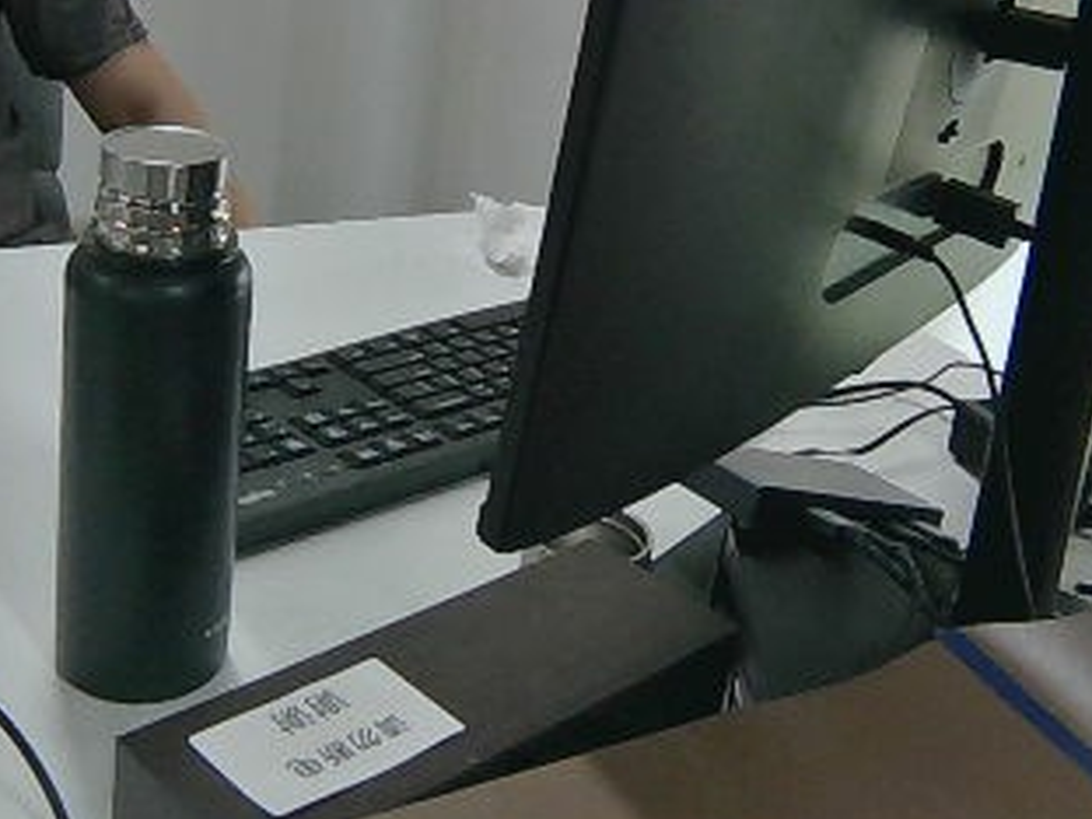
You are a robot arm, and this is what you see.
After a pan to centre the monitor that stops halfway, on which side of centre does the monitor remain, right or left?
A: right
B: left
A: right
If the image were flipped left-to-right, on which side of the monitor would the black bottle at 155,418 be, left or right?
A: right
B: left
A: right
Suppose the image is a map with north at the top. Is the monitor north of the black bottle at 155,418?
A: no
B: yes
B: yes
